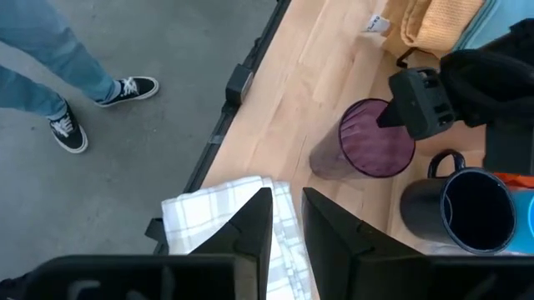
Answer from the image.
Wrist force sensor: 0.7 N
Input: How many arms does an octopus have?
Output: Eight
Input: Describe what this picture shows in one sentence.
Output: A robot gripper is above a wooden table with cups, a mug and folded cloths on it, while a person in jeans and sneakers stands on the grey floor nearby.
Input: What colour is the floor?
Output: Grey
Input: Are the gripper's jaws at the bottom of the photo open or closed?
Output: The jaws are slightly open, with a narrow gap between them.
Input: Which way is the dark handled mug at (467, 207) from the fingertips, left or right, and how far? In cm, please.
Output: right: 27.7 cm
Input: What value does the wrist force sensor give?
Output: 0.7 N
Input: Range to the dark handled mug at (467, 207)? In cm, please.
Output: 38.3 cm
